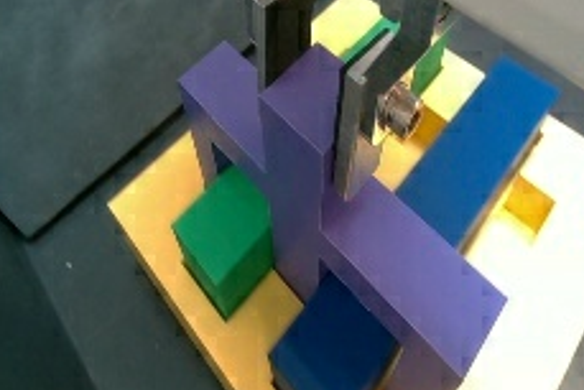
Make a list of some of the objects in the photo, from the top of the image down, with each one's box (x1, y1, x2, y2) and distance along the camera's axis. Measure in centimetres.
green block: [411, 28, 451, 97], 26.7 cm
blue block: [395, 59, 558, 247], 21.3 cm
green block: [173, 166, 273, 319], 19.8 cm

